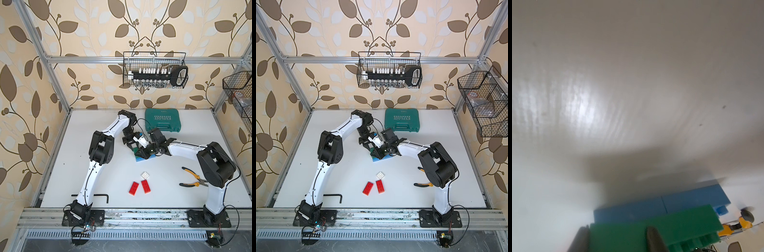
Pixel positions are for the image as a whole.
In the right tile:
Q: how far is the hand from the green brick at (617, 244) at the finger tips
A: 15 millimeters
